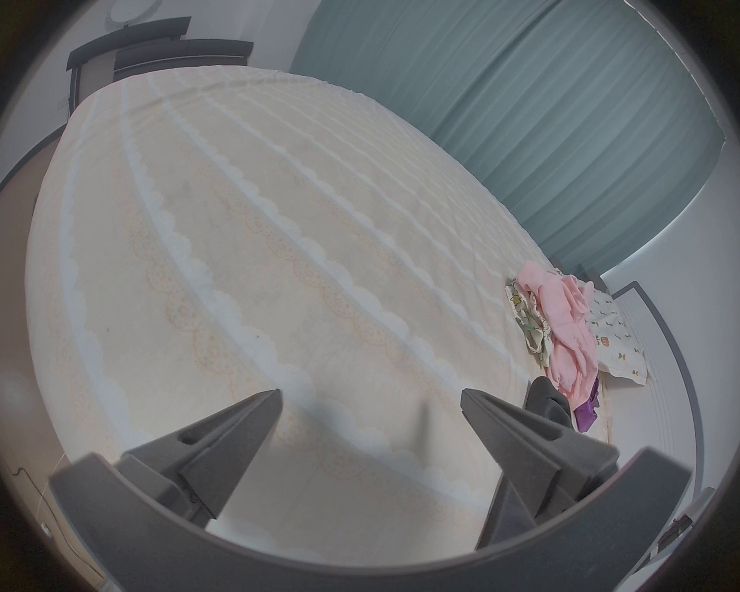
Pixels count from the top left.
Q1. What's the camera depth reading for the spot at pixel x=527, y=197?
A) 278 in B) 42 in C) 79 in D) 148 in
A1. B) 42 in

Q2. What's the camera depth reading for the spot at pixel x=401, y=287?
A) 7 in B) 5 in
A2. A) 7 in

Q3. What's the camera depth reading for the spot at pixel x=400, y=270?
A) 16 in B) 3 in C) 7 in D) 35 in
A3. C) 7 in

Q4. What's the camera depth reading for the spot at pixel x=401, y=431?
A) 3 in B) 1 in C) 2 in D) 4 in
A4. D) 4 in

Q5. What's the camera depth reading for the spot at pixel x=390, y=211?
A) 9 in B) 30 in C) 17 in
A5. A) 9 in

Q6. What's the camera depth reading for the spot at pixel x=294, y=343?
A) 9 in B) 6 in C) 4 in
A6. C) 4 in

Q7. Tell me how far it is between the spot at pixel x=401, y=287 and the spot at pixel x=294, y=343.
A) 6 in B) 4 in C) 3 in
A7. B) 4 in

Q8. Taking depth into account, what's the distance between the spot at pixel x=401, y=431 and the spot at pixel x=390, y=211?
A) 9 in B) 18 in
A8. A) 9 in

